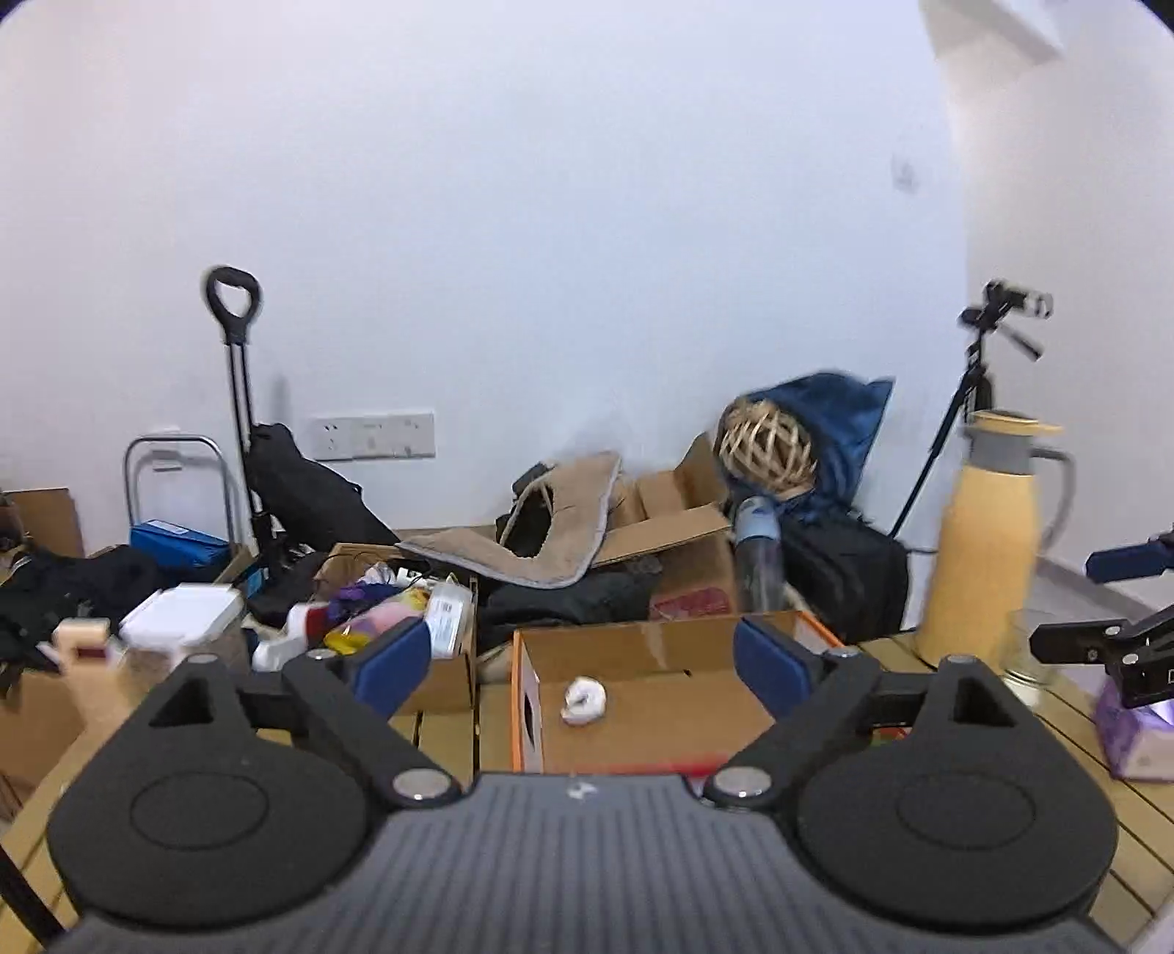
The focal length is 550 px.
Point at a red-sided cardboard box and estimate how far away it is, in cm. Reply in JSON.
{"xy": [698, 581], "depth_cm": 76.8}
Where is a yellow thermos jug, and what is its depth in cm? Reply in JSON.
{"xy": [988, 544], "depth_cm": 48.8}
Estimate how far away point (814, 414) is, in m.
0.99
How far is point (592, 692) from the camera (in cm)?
52.7
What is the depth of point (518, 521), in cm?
92.4
